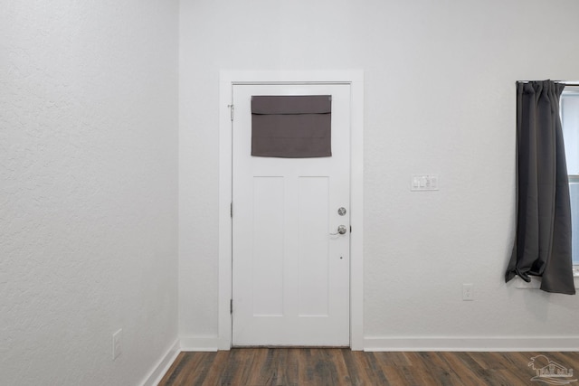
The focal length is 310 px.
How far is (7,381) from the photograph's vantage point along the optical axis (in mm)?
998

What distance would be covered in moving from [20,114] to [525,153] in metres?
2.94

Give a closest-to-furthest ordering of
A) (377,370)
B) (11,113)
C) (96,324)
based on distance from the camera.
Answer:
(11,113), (96,324), (377,370)

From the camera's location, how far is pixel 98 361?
1443 mm

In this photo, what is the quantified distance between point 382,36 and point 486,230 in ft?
5.45

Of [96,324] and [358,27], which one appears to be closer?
[96,324]

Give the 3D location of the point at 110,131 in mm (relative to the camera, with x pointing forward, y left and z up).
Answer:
(1527, 868, 299)

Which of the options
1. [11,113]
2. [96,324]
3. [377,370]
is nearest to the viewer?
[11,113]

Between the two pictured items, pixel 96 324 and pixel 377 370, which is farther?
pixel 377 370

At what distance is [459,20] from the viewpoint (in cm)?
237

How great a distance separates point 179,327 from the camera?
2393 millimetres

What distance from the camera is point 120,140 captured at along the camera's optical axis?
1.61 metres

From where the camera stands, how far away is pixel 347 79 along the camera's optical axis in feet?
7.76

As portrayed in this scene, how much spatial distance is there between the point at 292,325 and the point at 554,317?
6.51 feet

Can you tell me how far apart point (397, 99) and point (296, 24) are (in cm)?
95

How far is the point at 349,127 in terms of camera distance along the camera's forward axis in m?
2.39

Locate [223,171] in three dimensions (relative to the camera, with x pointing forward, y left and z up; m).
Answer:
(2.38, 0.50, 0.16)

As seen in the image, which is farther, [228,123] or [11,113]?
[228,123]

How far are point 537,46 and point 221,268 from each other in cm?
292

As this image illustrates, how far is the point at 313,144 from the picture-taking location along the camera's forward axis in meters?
2.38

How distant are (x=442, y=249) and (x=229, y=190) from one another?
1.68 m

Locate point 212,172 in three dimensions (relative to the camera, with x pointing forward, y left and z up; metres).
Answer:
(2.39, 0.59, 0.16)

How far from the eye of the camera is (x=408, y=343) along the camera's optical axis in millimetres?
2371
